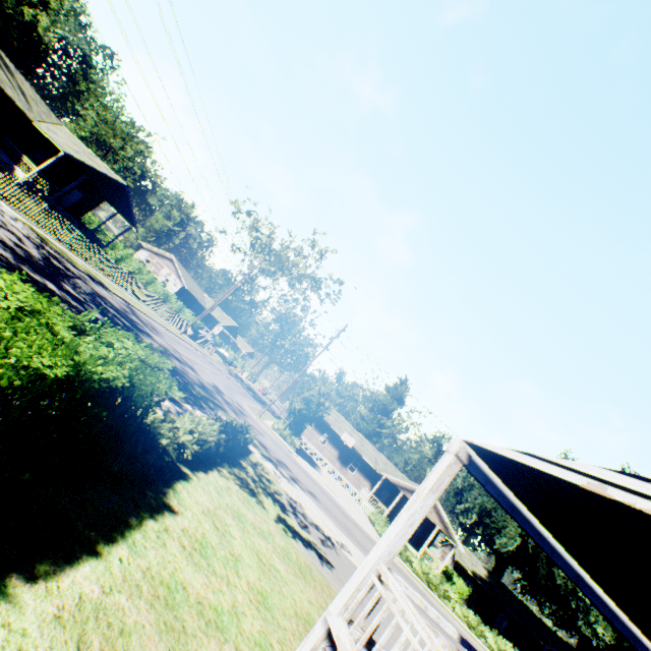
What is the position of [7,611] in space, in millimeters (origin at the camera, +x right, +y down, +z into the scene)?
(-2615, 2356, 2678)

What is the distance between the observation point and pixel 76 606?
10.3ft

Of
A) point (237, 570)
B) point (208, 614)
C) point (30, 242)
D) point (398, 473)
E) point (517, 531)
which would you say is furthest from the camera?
point (398, 473)

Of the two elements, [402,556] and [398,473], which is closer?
[402,556]

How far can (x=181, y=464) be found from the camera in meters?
7.80

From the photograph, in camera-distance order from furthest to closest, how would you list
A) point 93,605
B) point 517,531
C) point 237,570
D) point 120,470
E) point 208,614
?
point 517,531 > point 237,570 > point 120,470 > point 208,614 > point 93,605

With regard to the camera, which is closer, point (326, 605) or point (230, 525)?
point (230, 525)

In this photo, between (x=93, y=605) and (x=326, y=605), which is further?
(x=326, y=605)

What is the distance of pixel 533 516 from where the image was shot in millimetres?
6168

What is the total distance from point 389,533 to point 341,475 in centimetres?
3907

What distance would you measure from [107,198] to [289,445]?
29.3m

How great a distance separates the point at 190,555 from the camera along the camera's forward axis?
5.21 metres

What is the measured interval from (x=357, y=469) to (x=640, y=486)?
41.4m

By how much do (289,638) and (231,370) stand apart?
49500mm

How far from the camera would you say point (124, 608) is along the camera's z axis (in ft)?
11.6

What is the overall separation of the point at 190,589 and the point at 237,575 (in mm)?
1492

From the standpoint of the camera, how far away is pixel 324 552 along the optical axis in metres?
11.4

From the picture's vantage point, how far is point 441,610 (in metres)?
22.8

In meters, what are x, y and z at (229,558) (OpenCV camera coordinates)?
(-1.79, 4.35, 6.07)

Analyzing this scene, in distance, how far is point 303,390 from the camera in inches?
1222

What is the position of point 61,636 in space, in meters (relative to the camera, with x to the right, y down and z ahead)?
(-2.31, 2.72, 2.85)

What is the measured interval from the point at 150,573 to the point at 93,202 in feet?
140

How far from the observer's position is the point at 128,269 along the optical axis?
41.1 meters
